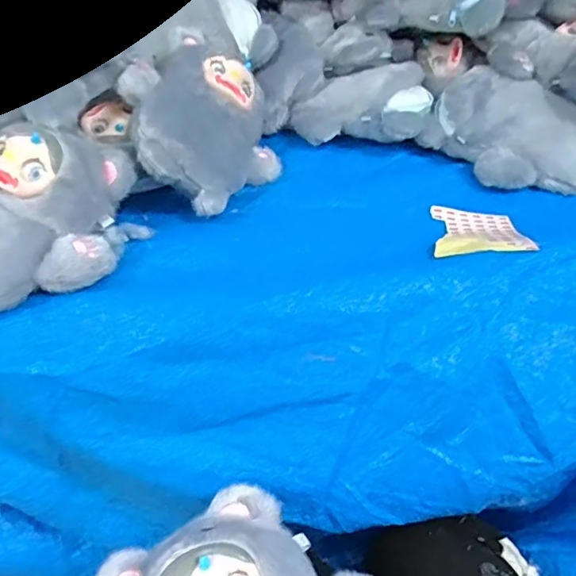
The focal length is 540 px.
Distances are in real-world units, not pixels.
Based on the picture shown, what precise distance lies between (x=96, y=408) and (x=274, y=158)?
0.291 m

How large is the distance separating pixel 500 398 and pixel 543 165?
260 mm

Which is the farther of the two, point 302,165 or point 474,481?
point 302,165

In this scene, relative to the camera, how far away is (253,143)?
535 millimetres

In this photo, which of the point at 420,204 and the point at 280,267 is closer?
the point at 280,267

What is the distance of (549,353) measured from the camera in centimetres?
40.0

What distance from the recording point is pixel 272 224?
0.477m

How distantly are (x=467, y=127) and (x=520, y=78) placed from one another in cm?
9.0

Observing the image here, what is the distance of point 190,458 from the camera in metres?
0.401

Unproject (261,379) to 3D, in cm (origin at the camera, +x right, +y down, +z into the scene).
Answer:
(-1.9, 6.6, 39.1)

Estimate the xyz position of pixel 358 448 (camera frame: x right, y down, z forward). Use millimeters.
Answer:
(52, 119, 400)

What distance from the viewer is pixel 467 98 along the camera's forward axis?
1.844 feet

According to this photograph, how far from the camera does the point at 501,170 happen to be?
1.742 ft

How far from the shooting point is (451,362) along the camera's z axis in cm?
39.4

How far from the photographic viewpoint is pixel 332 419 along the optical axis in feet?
1.297

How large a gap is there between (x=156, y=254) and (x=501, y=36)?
0.449m

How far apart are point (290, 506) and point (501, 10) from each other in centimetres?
51.2

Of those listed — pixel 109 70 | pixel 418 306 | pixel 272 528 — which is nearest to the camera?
pixel 272 528

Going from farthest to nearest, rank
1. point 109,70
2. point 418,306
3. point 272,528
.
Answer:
point 109,70
point 418,306
point 272,528

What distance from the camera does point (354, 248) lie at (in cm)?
43.4

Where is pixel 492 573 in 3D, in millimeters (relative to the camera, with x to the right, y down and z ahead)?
(157, 219, 415)

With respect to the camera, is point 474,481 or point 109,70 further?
point 109,70

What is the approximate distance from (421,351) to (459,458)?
0.086 metres
